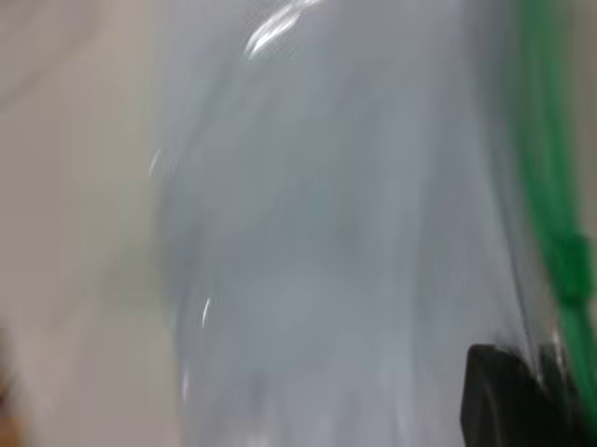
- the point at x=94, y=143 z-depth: 0.35 meters
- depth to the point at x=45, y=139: 0.38 meters
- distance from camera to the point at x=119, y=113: 0.34 meters
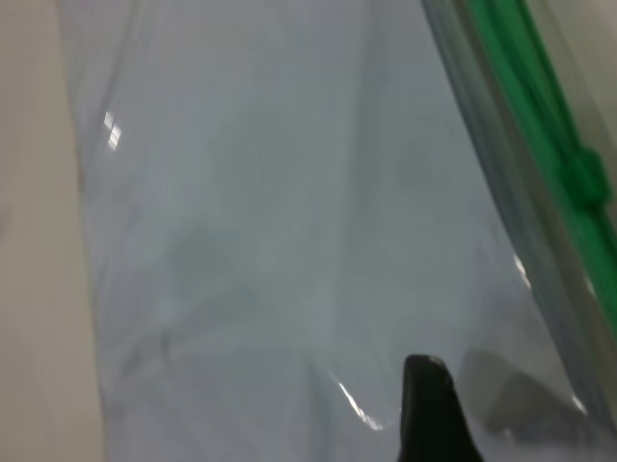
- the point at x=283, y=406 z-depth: 0.20 meters
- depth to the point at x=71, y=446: 0.29 meters
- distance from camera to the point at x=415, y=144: 0.18 meters
